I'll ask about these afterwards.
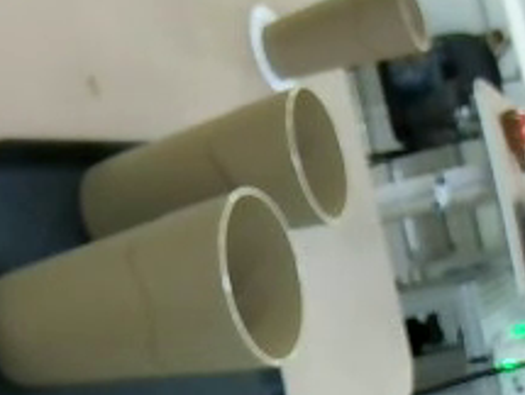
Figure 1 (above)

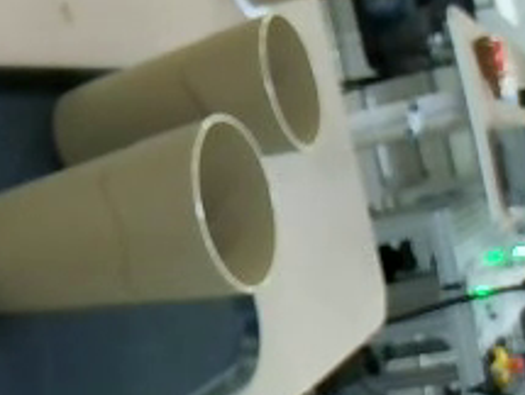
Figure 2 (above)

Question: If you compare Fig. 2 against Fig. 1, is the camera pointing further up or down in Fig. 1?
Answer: Up

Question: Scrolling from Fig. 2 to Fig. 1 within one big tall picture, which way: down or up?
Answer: Up

